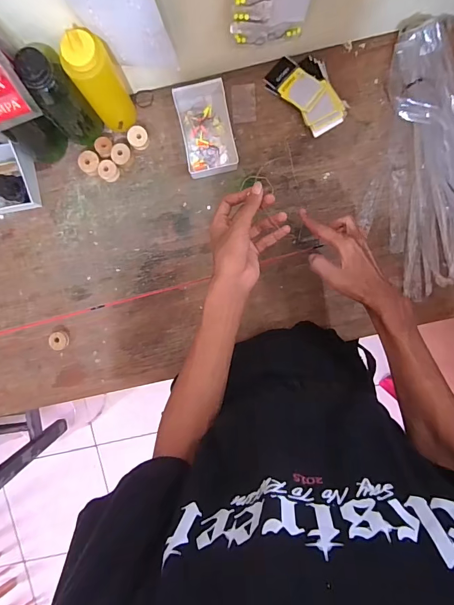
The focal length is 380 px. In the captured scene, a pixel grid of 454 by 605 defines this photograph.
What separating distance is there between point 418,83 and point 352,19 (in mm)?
144

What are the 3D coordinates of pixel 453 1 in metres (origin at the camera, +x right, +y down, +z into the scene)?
(0.346, -0.459, 0.601)

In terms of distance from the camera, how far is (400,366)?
0.477 metres

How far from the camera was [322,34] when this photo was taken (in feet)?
2.058

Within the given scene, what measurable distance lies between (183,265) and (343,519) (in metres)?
0.492

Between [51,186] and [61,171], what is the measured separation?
0.031m

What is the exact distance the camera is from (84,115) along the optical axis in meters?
0.604

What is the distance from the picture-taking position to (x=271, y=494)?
28.9 cm

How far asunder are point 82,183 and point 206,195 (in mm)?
218

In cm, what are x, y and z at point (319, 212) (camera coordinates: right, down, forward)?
(16.1, -15.7, 67.2)

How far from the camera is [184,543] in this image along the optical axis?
28.1cm

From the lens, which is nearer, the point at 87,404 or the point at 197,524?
the point at 197,524

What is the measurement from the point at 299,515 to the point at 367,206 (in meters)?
0.543

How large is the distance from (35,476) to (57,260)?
45.08 inches

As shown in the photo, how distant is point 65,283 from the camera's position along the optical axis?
2.211 feet

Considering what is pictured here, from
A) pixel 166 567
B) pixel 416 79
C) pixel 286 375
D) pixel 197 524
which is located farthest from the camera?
pixel 416 79

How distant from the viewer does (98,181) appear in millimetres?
664

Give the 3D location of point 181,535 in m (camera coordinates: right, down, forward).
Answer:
(-0.036, 0.182, 0.289)

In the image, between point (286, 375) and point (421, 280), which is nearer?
point (286, 375)

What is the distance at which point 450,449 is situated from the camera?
0.421 metres

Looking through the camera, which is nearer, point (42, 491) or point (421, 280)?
point (421, 280)

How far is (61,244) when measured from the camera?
672mm

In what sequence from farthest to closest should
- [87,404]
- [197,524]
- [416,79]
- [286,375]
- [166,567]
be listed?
[87,404]
[416,79]
[286,375]
[197,524]
[166,567]
